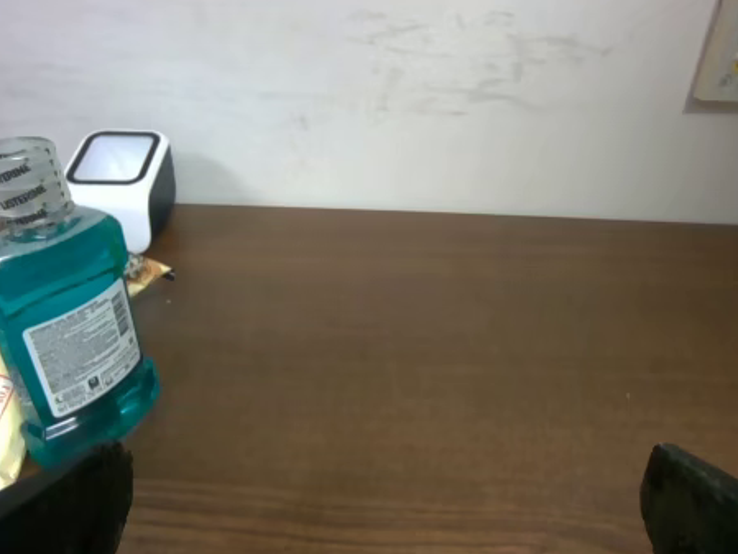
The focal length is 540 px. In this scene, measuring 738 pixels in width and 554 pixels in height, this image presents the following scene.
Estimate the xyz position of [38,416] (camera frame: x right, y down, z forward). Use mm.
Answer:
(-170, 72, 279)

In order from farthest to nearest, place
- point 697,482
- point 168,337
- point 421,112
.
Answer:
point 421,112 > point 168,337 > point 697,482

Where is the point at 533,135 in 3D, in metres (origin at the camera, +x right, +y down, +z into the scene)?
(0.185, -0.159, 0.592)

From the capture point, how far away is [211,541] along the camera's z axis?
0.876 ft

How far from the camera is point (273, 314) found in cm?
44.2

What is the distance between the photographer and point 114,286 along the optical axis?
284 mm

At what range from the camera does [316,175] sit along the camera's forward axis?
2.045ft

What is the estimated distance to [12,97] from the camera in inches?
23.16

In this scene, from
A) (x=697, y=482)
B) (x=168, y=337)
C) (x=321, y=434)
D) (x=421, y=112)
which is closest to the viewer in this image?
(x=697, y=482)

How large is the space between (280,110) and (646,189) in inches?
17.18

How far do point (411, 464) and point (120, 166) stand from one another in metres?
0.41

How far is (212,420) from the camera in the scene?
0.34 meters

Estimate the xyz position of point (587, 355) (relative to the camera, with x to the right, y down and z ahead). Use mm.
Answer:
(167, 60, 402)

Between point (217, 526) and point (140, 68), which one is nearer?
point (217, 526)

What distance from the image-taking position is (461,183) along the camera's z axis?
0.62 metres

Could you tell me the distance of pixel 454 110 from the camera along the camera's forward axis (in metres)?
0.58

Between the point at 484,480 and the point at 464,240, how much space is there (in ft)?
1.02

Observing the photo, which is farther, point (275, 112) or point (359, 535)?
point (275, 112)

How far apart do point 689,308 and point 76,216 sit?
477mm

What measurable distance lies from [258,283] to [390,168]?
0.735 feet

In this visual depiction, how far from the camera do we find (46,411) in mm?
279

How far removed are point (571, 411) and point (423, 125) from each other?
0.36 meters

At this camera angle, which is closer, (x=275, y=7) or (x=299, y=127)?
(x=275, y=7)
